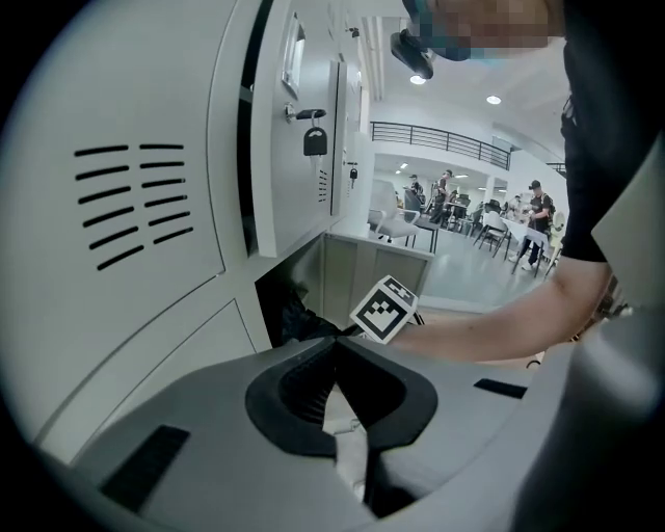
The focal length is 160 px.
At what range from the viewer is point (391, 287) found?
215mm

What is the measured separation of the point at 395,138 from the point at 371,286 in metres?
5.68

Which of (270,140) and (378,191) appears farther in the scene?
(378,191)

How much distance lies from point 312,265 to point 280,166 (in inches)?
13.04

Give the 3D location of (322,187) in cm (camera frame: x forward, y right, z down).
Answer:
(29.0, -2.2, -15.4)

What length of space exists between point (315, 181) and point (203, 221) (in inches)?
7.55

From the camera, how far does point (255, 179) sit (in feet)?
0.38

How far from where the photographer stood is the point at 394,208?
1.66m

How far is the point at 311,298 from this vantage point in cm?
50.3

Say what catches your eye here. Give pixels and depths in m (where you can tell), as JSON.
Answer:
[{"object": "padlock", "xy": [315, 140], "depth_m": 0.118}, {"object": "umbrella", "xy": [300, 318]}]

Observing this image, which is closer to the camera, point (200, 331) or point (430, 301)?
point (200, 331)

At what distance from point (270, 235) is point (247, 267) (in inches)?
1.84

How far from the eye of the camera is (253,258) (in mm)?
158

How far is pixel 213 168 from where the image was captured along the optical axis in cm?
9.1

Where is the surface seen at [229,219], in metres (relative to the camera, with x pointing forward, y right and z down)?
(0.119, -0.091, -0.040)

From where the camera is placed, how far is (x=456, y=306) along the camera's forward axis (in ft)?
4.12

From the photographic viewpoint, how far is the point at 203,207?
92 mm

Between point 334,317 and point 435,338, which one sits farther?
point 334,317
